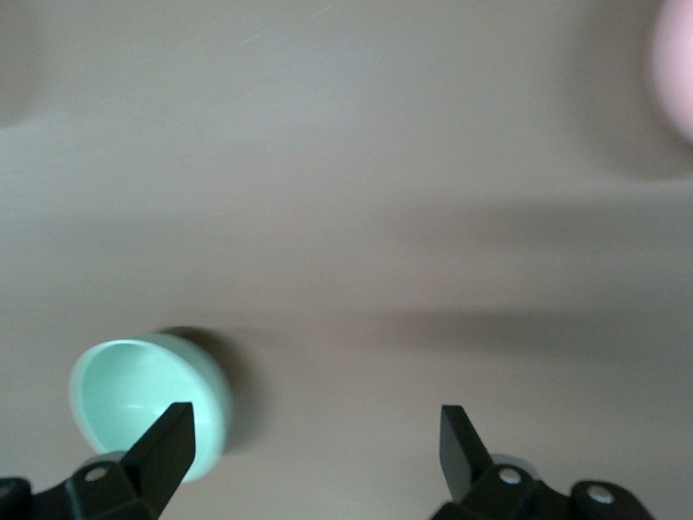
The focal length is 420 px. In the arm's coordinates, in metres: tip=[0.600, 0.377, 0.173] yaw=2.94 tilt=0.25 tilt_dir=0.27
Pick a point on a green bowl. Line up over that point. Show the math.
Green bowl: pixel (126, 381)
Spot straight below the gripper: (383, 286)
Error right in the picture ~ -0.236 m
Error up in the picture ~ -0.098 m
Picture right, in the arm's axes = (cos(yaw), sin(yaw)) = (cos(2.94), sin(2.94)) = (-0.980, 0.200)
Picture up, in the arm's axes = (-sin(yaw), cos(yaw)) = (-0.200, -0.980)
Move = error right * picture right + error up * picture up = -0.236 * (-0.980, 0.200) + (-0.098) * (-0.200, -0.980) = (0.251, 0.049) m
New position = tip + move = (0.600, 0.377) + (0.251, 0.049) = (0.851, 0.426) m
Distance to move = sqrt(0.251**2 + 0.049**2) = 0.256 m
Lined up to begin with (within 0.02 m)? 0.256 >= 0.02, so no
